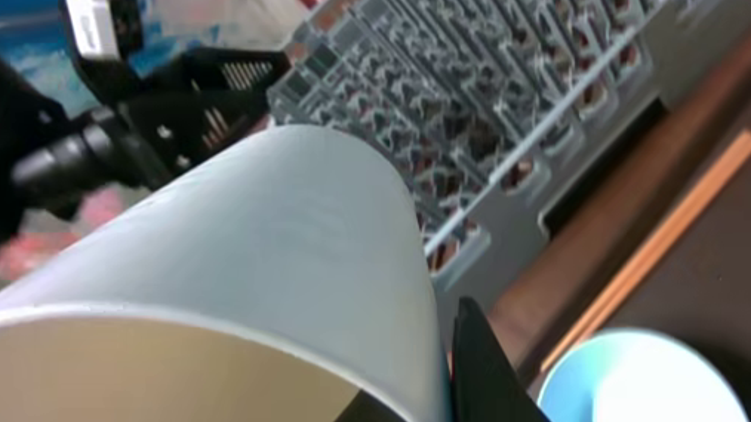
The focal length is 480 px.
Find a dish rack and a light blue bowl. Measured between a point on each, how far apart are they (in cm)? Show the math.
Dish rack: at (531, 17), depth ≈ 56.2 cm
Light blue bowl: at (633, 384), depth ≈ 32.6 cm
Difference in the image plane ≈ 32.4 cm
Depth difference = 56.2 - 32.6 = 23.6 cm
Distance = sqrt(difference in the image plane^2 + depth difference^2) = sqrt(32.4^2 + 23.6^2) = 40.1 cm
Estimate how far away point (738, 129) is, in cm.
37.6
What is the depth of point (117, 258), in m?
0.07
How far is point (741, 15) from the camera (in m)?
0.41
